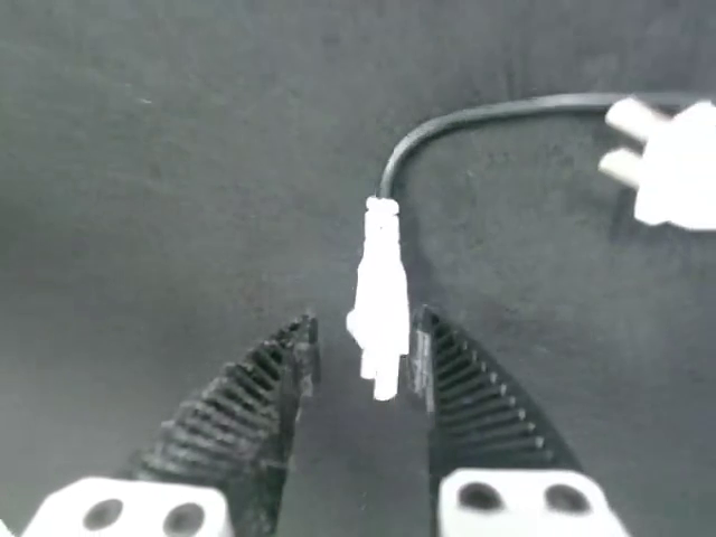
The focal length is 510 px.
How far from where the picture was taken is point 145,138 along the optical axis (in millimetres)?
134

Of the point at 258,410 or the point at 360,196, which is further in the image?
the point at 360,196

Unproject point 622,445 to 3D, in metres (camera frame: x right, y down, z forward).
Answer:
(0.084, 0.057, 0.158)

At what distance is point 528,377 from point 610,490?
0.053m

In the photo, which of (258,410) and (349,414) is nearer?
(258,410)

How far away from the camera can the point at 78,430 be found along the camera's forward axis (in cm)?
18.7

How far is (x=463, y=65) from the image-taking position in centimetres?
11.7

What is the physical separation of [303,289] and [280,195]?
2.9 cm

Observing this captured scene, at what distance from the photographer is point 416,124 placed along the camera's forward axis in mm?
124

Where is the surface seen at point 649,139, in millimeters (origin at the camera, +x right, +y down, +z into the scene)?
(67, -28, 115)

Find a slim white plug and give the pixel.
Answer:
(377, 280)

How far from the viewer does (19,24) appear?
4.93 inches

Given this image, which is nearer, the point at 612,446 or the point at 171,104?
the point at 171,104

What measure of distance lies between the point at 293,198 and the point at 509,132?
0.057m

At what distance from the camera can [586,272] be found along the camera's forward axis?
13.7 centimetres

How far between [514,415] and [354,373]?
0.242ft

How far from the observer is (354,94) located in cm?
12.3

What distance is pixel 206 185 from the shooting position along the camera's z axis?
138mm
